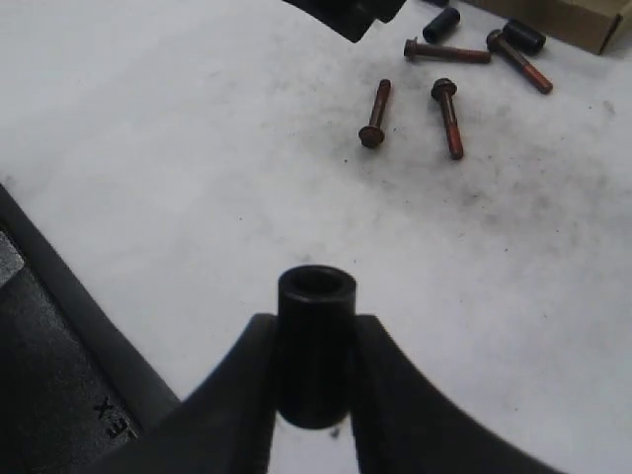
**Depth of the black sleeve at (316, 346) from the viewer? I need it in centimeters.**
10.6 cm

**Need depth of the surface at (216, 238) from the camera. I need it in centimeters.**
36.7 cm

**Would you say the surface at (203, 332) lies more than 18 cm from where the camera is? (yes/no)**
yes

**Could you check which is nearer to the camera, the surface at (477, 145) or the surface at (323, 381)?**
the surface at (323, 381)

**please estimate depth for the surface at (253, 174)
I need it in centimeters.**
39.5 cm

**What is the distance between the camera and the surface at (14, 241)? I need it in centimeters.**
38.2 cm

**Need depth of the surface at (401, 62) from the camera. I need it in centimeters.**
44.1 cm

